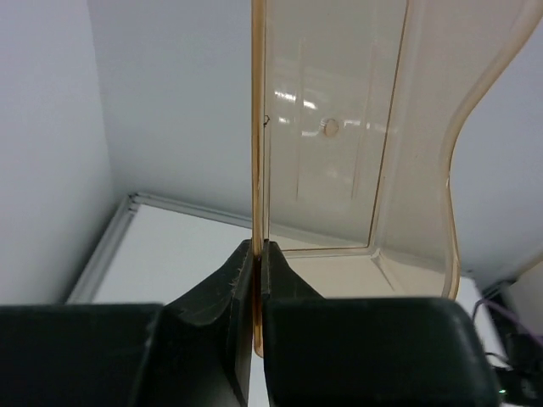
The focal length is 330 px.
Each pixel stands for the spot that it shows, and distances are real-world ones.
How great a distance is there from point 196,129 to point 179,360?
84.7cm

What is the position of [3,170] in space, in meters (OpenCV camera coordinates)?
(-0.448, -0.056, 0.544)

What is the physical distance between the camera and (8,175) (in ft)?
1.83

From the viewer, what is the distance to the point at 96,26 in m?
0.67

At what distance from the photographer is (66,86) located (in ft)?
2.12

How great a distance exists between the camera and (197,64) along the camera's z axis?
0.71m

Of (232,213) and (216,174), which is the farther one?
(232,213)

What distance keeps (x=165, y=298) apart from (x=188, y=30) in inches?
23.64

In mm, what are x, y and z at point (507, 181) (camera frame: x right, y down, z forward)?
(632, -60, 893)

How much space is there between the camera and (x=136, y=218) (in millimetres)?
937

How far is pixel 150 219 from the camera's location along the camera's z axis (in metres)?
0.94

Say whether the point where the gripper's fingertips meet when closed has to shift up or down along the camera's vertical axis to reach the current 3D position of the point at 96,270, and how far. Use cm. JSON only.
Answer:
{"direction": "down", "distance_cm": 14.5}

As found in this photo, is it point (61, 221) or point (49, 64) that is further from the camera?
point (61, 221)

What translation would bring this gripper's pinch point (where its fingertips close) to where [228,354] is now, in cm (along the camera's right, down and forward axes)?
(-0.1, 0.6, -9.6)

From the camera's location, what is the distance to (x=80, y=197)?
0.82m

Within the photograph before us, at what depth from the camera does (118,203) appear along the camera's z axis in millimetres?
1042

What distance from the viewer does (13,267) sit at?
0.64 meters

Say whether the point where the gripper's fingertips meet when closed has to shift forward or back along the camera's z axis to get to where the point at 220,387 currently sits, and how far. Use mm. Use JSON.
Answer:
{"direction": "back", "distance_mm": 88}

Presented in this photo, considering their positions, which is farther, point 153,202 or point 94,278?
point 153,202

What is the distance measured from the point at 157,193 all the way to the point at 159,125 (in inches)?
9.78

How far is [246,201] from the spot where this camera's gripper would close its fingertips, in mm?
861

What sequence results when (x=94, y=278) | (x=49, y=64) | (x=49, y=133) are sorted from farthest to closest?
(x=94, y=278) > (x=49, y=133) > (x=49, y=64)

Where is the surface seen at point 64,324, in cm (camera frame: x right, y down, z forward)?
(-2.1, 1.2, 3.3)

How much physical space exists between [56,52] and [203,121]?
32.2cm

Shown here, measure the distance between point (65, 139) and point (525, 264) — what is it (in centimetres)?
143.6

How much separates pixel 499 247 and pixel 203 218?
0.97m

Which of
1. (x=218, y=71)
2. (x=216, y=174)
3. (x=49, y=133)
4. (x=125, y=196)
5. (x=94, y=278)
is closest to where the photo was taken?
(x=49, y=133)
